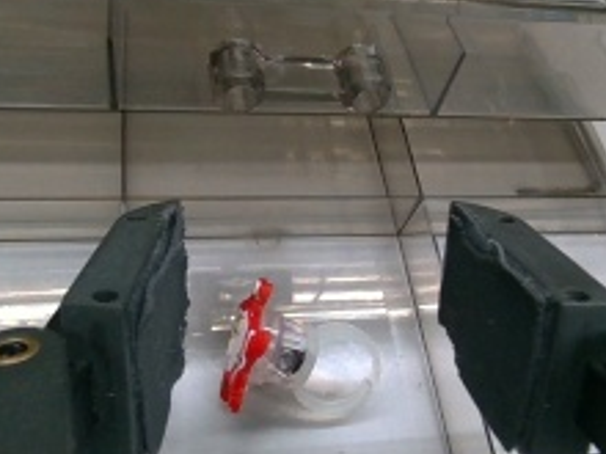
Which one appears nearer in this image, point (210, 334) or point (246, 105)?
point (246, 105)

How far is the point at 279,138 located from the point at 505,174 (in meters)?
0.071

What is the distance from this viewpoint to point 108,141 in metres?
0.163

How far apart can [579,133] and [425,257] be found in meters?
0.081

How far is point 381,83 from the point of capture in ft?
0.392

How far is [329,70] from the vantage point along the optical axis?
12.0 cm

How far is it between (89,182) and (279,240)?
2.07 inches

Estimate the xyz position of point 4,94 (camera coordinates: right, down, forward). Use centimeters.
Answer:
(-5.9, -2.6, 11.4)

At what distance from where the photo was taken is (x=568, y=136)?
0.202m

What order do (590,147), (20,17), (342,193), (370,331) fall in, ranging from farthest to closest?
(590,147), (342,193), (370,331), (20,17)

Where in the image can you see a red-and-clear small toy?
[285,359]

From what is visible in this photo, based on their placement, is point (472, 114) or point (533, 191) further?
point (533, 191)

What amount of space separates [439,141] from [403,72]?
6.5 centimetres

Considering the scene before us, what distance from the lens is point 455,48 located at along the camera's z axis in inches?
4.90

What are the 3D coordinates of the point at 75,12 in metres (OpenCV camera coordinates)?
(-0.039, -0.037, 0.102)

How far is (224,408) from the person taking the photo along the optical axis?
130 mm

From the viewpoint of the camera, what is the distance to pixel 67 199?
15.2 centimetres

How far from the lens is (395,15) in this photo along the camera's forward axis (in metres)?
0.114
